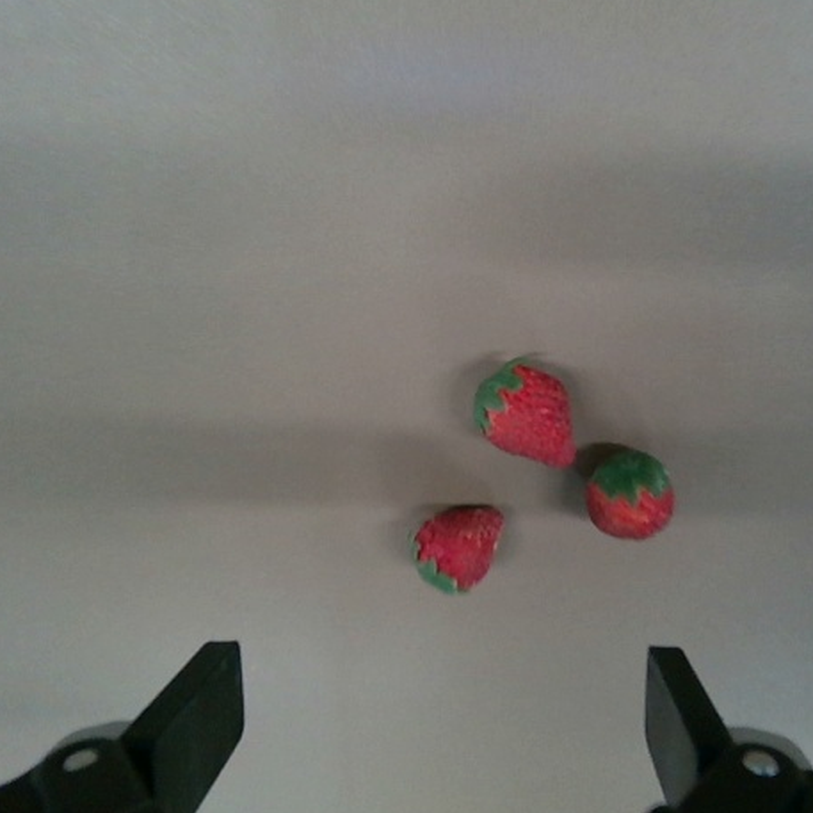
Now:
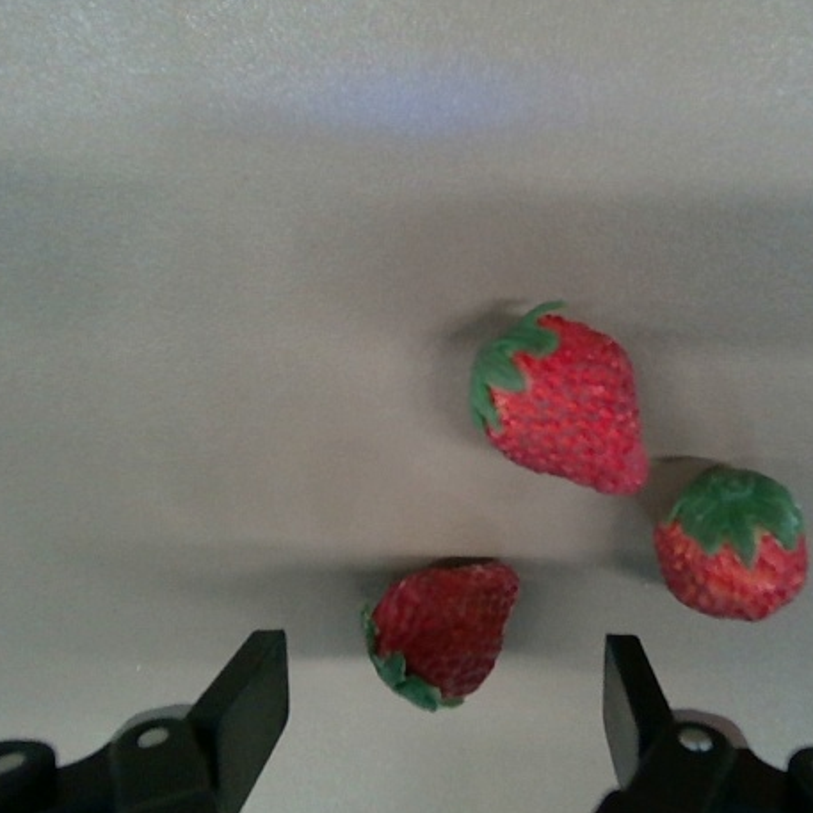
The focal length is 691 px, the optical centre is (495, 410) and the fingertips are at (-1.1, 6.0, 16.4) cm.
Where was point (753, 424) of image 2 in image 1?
[645, 422]
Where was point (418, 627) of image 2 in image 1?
[444, 545]
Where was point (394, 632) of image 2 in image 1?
[429, 548]
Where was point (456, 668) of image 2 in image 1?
[466, 569]
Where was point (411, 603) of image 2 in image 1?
[439, 532]
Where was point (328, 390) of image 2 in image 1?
[389, 404]
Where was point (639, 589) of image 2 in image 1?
[574, 520]
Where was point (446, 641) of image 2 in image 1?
[460, 554]
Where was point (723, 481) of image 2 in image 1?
[622, 458]
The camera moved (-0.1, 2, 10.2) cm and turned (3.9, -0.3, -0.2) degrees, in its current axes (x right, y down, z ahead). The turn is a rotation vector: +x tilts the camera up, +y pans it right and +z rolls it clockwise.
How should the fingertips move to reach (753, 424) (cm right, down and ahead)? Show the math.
Match in image 1: (645, 422)
Lens distortion: small
Corrected for the turn = (645, 422) rotated by (-3.9, 0.3, 0.2) degrees = (649, 470)
Shift in x = 649 - 753 = -104 px
Pixels from centre = 649 - 495 = 154 px
Depth = (focal length * move right - pixels from centre * move ahead) / shift = (691 * (-0.1) - 154 * 10.2) / (-104) = (-69.1 - 1570.8) / (-104) = -1639.9 / (-104) = 15.8 cm
Right of the camera = (x - centre x) * depth / focal length = (753 - 495) * 15.8 / 691 = 5.9 cm
Down from the camera = (y - centre y) * depth / focal length = (424 - 410) * 15.8 / 691 = 0.3 cm
Offset = (right, down, depth) - fingertips = (5.9, 0.3, 15.8) - (-1.1, 6.0, 16.4) = (7.0, -5.7, -0.6) cm
Between the fingers? no
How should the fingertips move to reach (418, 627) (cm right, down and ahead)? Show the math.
Match in image 1: (444, 545)
Lens distortion: small
Corrected for the turn = (444, 545) rotated by (-3.9, 0.3, 0.2) degrees = (446, 594)
Shift in y = 594 - 627 = -33 px
Pixels from centre = 594 - 410 = 184 px
Depth = (focal length * move down - pixels from centre * move ahead) / shift = (691 * 2 - 184 * 10.2) / (-33) = (1382 - 1876.8) / (-33) = -494.8 / (-33) = 15.0 cm
Right of the camera = (x - centre x) * depth / focal length = (418 - 495) * 15.0 / 691 = -1.7 cm
Down from the camera = (y - centre y) * depth / focal length = (627 - 410) * 15.0 / 691 = 4.7 cm
Offset = (right, down, depth) - fingertips = (-1.7, 4.7, 15.0) - (-1.1, 6.0, 16.4) = (-0.6, -1.3, -1.4) cm
Between the fingers? maybe
